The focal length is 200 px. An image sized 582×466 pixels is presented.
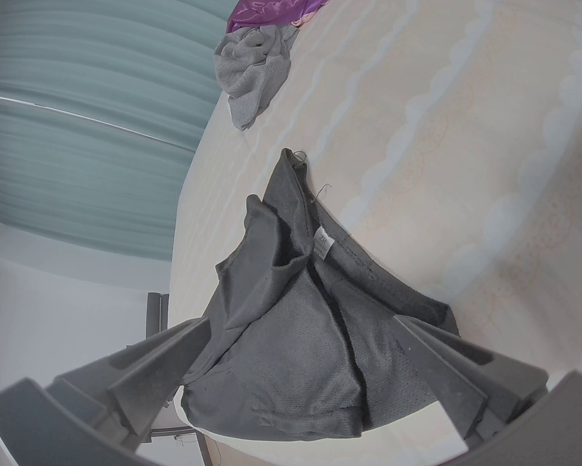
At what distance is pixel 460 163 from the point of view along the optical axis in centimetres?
7.9

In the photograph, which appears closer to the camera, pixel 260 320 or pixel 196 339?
pixel 196 339

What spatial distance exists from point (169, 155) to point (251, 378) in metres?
1.799

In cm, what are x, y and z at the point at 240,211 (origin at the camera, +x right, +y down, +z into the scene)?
(-7.6, -3.2, 29.6)

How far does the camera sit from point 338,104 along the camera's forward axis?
0.528ft

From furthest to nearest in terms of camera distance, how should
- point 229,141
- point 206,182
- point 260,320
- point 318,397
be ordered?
point 206,182 → point 229,141 → point 260,320 → point 318,397

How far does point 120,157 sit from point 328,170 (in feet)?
6.362

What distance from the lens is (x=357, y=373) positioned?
0.100 meters

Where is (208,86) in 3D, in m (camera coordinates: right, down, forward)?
(-0.610, -1.052, 1.159)

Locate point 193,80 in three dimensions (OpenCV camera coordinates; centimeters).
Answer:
(-70.1, -107.0, 109.1)

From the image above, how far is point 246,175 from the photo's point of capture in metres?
0.304

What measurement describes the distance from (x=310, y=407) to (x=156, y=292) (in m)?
2.613

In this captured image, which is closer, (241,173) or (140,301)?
(241,173)

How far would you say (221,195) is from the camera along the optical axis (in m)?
0.401

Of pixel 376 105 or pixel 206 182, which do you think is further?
pixel 206 182

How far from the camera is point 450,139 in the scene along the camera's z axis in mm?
84

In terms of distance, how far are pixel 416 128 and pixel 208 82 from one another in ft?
5.248

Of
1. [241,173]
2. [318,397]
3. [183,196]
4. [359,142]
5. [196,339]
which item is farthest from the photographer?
[183,196]

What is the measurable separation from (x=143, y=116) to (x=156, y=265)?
5.969ft

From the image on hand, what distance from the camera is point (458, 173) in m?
0.080

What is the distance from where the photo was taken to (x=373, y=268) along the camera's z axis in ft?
0.374

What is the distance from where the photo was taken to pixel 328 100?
173 mm

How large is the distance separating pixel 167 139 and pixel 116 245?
1.529 metres
